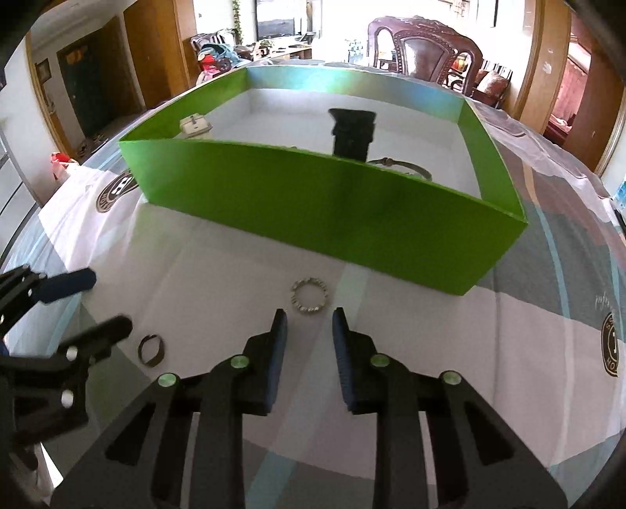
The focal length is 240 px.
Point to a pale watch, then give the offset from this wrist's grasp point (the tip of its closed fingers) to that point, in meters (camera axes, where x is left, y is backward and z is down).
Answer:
(196, 125), offset (0.093, -0.031, -0.141)

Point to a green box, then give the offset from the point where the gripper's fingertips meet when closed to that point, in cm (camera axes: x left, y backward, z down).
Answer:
[325,204], offset (-0.7, 1.2, -6.2)

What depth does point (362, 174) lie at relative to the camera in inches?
3.75

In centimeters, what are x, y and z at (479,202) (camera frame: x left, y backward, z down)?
(-7.1, -8.1, -2.2)

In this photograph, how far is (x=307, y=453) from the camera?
90 mm

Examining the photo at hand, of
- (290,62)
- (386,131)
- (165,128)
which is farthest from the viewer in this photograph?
(290,62)

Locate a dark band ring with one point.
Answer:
[151,349]

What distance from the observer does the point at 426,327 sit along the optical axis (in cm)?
12.7

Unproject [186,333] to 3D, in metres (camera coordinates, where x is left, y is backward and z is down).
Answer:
(0.074, -0.126, 0.047)

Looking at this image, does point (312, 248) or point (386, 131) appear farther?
point (386, 131)

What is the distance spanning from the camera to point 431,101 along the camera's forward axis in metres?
0.203

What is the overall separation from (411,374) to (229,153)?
0.414ft

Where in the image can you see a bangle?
(411, 166)

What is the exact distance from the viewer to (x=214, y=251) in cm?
16.0

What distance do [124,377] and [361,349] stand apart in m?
0.146

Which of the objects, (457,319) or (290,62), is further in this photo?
(290,62)

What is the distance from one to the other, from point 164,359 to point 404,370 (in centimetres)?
13.0

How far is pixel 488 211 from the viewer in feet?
0.266

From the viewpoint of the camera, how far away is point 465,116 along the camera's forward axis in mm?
178

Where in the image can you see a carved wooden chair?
[427,47]

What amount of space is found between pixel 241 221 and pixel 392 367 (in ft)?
0.427

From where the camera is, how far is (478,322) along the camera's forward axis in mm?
125

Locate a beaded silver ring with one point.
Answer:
[309, 296]
